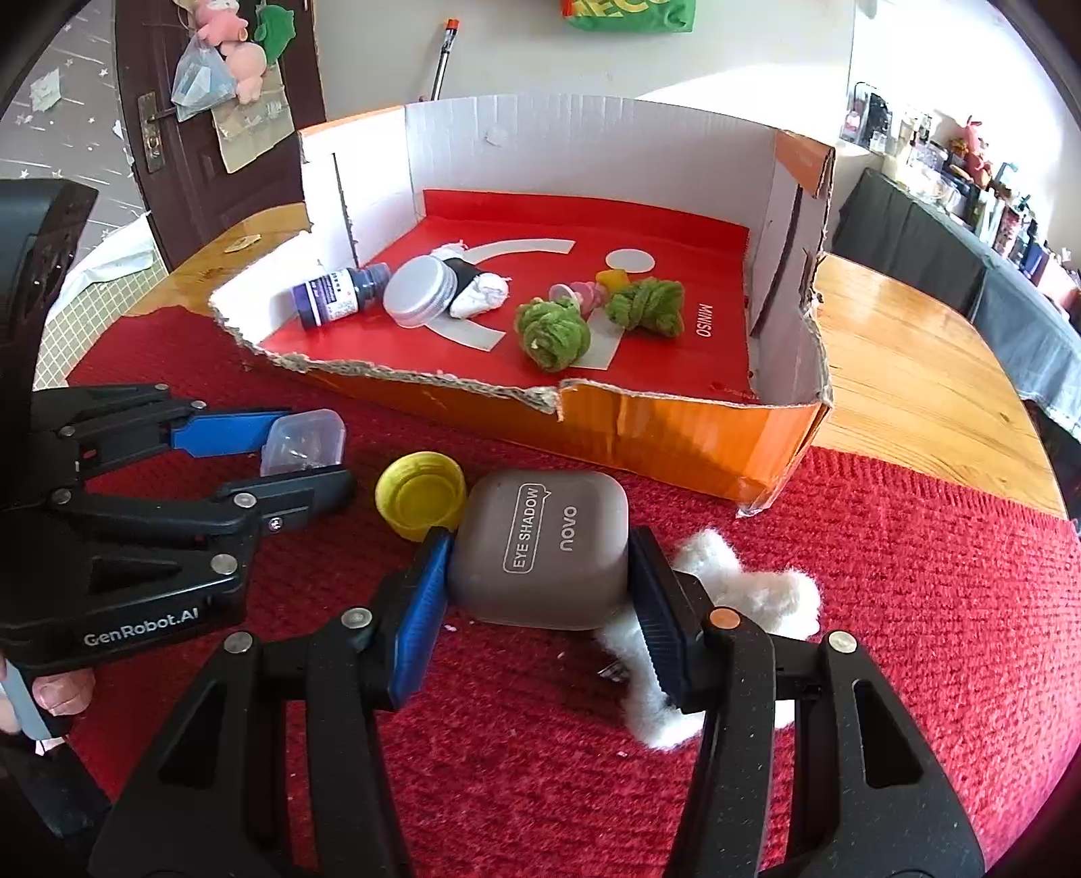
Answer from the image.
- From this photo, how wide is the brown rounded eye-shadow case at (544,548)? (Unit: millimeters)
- 47 mm, roughly.
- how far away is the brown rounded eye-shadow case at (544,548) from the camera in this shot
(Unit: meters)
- About 0.105 m.
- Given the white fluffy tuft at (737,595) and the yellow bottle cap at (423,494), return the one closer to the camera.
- The white fluffy tuft sits closer.
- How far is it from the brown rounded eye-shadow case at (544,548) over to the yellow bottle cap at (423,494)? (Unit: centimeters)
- Estimated: 5.6 cm.
